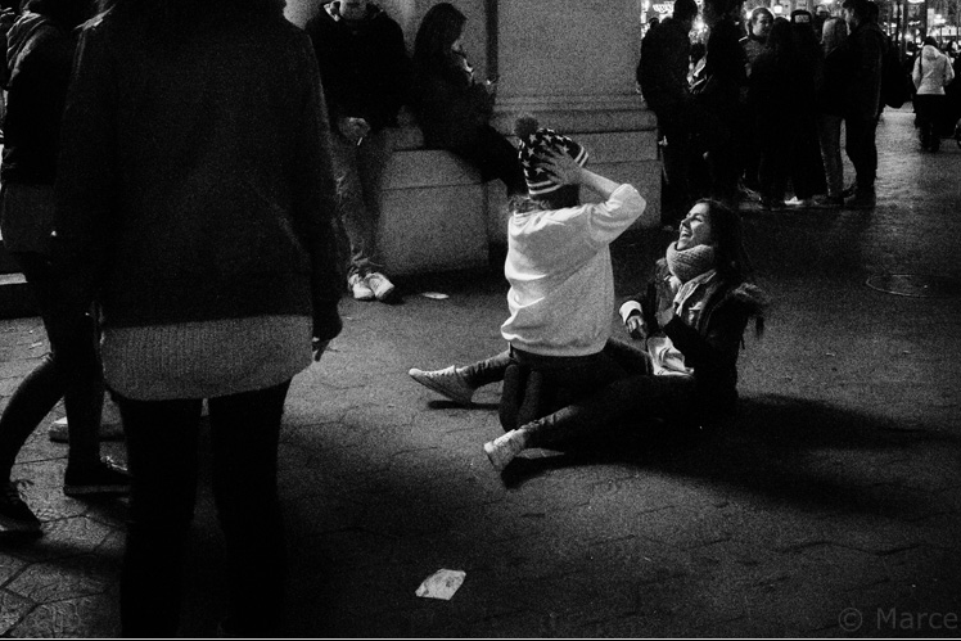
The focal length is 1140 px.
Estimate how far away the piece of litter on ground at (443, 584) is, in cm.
348.7
